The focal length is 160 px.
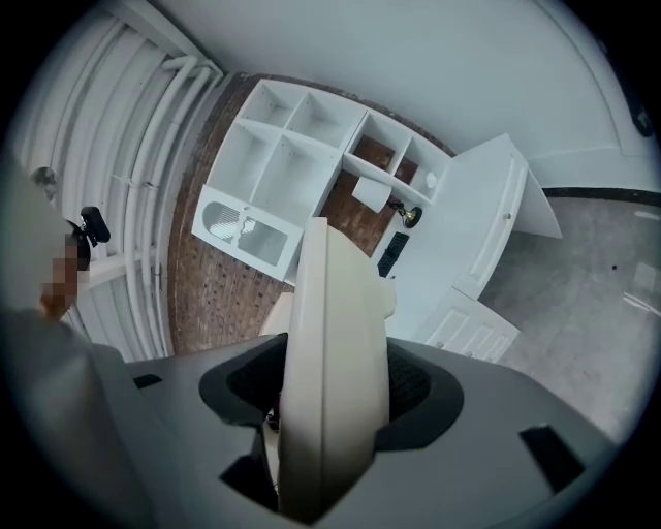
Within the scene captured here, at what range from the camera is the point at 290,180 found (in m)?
0.909

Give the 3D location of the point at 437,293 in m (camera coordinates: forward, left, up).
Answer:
(0.472, -0.362, -0.109)

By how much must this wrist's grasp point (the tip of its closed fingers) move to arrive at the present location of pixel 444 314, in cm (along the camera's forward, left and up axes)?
(34.5, -39.2, -12.6)

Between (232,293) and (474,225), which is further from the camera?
(232,293)

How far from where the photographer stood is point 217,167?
0.697 meters

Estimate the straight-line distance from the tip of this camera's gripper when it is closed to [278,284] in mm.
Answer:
1175

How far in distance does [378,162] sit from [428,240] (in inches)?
24.94

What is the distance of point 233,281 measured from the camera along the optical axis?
3.952ft

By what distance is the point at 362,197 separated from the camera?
0.782m

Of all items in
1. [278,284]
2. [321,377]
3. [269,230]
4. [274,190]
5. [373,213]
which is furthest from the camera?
[278,284]

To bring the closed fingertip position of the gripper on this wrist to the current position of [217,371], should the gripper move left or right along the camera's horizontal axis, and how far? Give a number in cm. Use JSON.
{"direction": "left", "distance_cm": 4.3}

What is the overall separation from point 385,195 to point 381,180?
0.334 ft

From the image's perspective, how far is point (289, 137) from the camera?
2.121 feet

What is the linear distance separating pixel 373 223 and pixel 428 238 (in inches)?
17.44

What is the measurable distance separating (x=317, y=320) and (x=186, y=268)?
178.8 centimetres

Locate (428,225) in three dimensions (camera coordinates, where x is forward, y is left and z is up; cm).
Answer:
(68.0, -46.8, 17.8)

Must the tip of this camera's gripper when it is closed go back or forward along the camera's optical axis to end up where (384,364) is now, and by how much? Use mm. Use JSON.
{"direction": "back", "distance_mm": 24}

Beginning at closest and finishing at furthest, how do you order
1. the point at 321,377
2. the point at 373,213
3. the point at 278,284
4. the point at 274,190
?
the point at 321,377
the point at 274,190
the point at 373,213
the point at 278,284

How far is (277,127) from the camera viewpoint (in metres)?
0.626

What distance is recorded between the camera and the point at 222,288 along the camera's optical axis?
1.225 metres

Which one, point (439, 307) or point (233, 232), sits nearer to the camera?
point (439, 307)

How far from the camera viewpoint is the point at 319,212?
888 millimetres

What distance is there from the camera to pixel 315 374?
0.227 ft

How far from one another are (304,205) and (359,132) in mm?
530

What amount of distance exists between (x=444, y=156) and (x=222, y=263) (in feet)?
5.681

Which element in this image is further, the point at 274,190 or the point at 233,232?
the point at 274,190

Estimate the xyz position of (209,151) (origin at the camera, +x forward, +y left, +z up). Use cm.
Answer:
(93.7, 102.6, 92.7)
